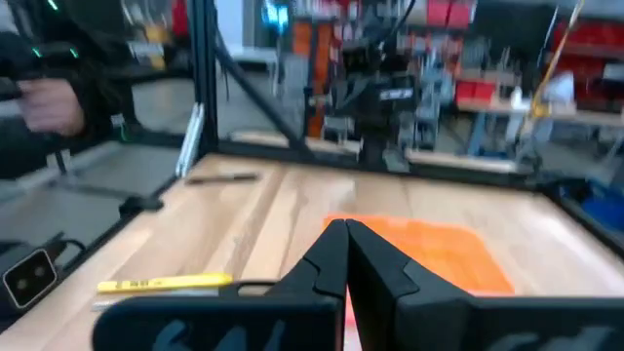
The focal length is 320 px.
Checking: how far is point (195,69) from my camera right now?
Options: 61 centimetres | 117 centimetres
61 centimetres
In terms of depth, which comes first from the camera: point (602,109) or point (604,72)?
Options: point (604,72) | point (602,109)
point (602,109)
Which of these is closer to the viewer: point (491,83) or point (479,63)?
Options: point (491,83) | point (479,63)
point (491,83)
